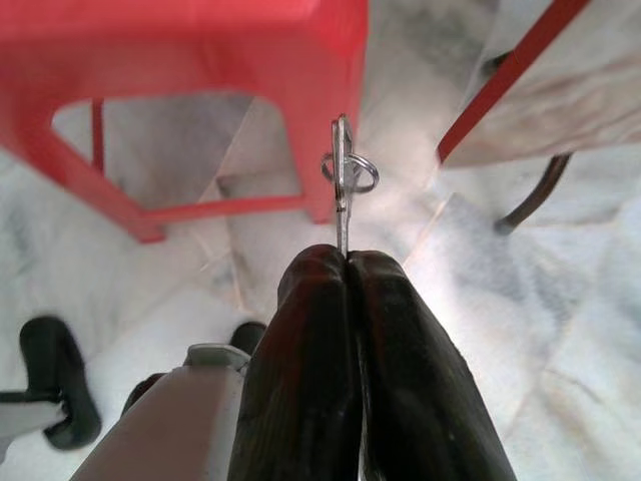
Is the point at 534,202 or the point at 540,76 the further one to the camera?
the point at 534,202

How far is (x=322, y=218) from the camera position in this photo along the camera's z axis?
58.0cm

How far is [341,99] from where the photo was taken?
0.258 m

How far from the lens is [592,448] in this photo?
609mm

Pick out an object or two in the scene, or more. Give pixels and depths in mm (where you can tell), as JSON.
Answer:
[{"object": "slanting red bar", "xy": [506, 75]}, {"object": "pale veined marble floor", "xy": [561, 321], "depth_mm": 626}, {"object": "thin flat metal key", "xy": [341, 180], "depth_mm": 108}, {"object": "glossy red plastic stool", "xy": [191, 60]}]

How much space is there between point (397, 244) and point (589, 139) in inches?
12.69

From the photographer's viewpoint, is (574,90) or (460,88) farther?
(460,88)

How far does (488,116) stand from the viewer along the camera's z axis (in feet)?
0.983

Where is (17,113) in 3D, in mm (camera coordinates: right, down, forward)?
(-188, -77, 254)

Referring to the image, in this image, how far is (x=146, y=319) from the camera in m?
0.595

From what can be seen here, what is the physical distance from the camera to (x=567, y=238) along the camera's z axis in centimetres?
64.1

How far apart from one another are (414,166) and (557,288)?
0.971ft

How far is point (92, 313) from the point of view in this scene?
59.3 centimetres

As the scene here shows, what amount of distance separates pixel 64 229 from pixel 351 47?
55.8 cm

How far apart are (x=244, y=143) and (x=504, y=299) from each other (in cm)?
47.0

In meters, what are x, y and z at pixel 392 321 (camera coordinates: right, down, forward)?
(0.012, 0.014, 0.064)

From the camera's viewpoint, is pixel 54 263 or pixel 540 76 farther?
pixel 54 263

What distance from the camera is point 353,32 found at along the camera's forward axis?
8.73 inches
